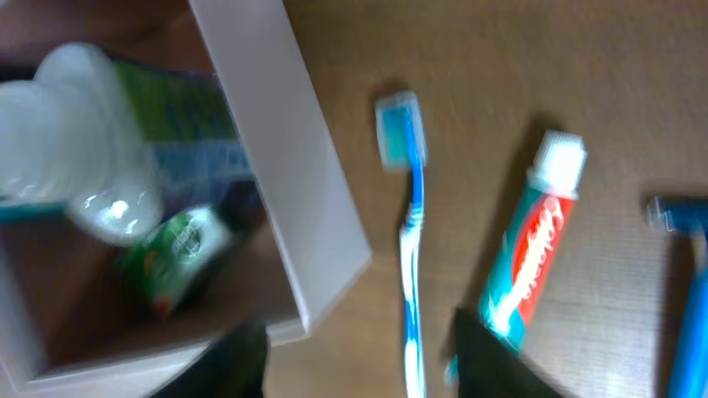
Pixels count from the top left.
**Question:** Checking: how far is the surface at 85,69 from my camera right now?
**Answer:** Around 13.9 cm.

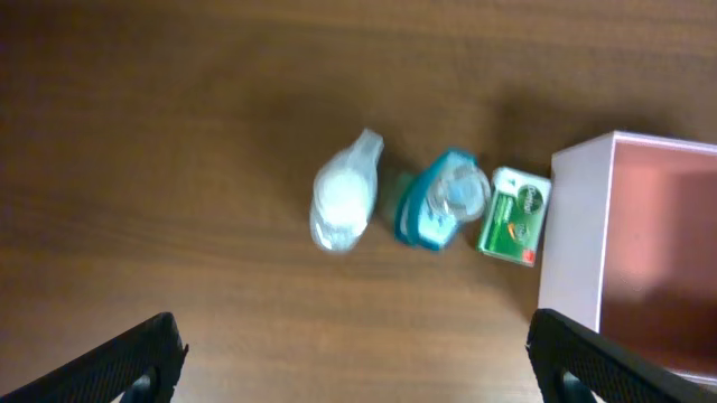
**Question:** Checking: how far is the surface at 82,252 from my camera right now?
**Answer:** Around 38.0 cm.

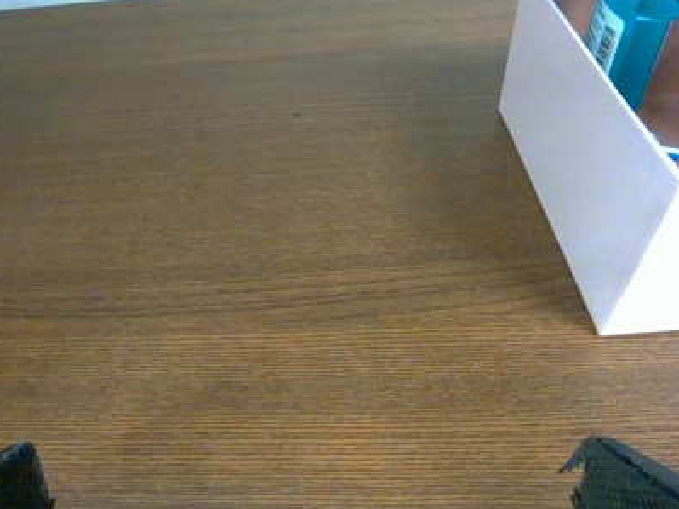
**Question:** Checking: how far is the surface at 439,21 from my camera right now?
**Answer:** Around 48.1 cm.

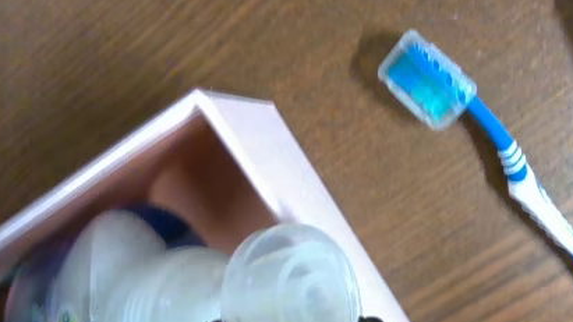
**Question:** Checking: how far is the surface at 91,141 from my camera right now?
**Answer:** Around 21.8 cm.

